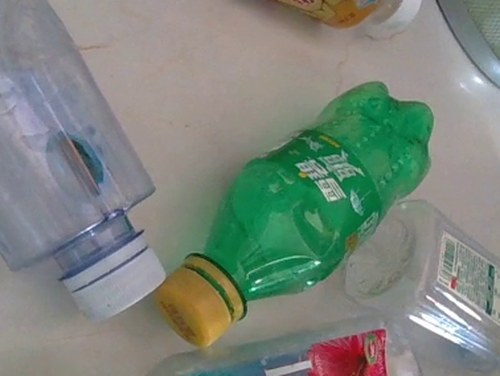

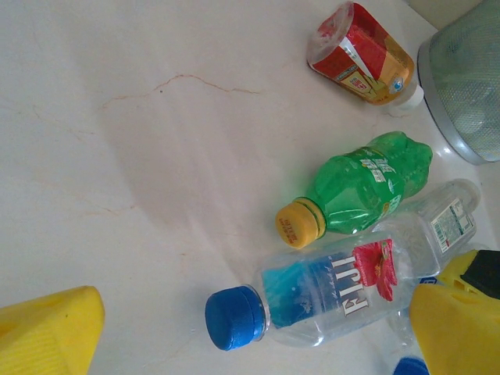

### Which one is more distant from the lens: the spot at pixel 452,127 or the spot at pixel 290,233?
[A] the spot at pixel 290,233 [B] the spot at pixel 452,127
[B] the spot at pixel 452,127

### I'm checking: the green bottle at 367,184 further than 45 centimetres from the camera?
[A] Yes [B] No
[B] No

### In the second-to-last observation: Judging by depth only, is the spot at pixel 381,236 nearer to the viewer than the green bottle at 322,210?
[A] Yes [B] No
[B] No

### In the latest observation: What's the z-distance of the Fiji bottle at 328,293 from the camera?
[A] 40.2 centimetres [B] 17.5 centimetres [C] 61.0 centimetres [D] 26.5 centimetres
[B] 17.5 centimetres

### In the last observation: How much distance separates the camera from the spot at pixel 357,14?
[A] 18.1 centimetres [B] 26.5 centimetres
[B] 26.5 centimetres

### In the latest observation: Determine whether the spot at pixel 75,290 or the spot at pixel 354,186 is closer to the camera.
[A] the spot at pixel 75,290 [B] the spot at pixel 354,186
[A] the spot at pixel 75,290

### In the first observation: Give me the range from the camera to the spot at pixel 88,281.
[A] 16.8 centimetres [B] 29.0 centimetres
[A] 16.8 centimetres

